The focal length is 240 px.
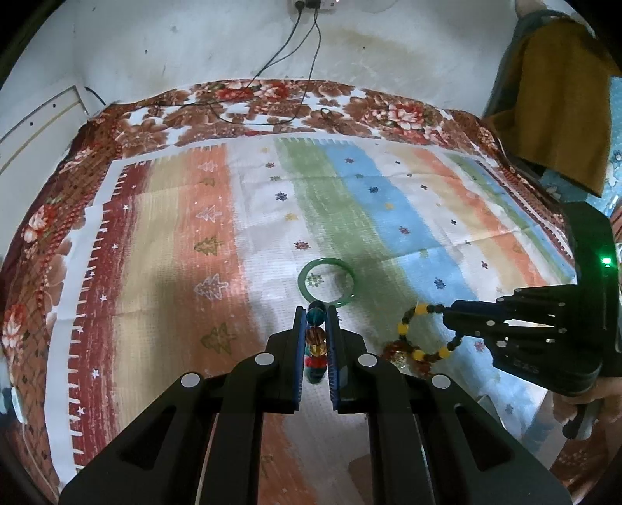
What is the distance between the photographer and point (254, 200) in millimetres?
388

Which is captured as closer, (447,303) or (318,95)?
(447,303)

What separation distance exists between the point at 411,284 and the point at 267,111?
660 millimetres

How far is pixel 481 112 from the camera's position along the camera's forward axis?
101.8cm

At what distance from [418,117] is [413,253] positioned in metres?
0.777

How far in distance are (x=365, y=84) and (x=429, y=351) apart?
3.480 feet

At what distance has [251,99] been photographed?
2.220 feet

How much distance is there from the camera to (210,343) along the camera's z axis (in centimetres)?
23.0

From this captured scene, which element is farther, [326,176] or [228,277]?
[326,176]

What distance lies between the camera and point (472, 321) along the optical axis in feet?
0.525

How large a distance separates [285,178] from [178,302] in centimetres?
30.0

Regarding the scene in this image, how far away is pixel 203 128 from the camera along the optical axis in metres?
0.541

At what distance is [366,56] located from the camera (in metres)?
0.731

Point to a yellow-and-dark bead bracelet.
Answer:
(425,336)

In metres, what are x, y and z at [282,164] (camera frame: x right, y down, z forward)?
(-0.069, -0.192, 0.472)

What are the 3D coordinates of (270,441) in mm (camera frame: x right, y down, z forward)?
(-42, 173, 171)

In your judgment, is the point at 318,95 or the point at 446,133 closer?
the point at 318,95

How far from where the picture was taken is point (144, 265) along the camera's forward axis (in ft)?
0.895
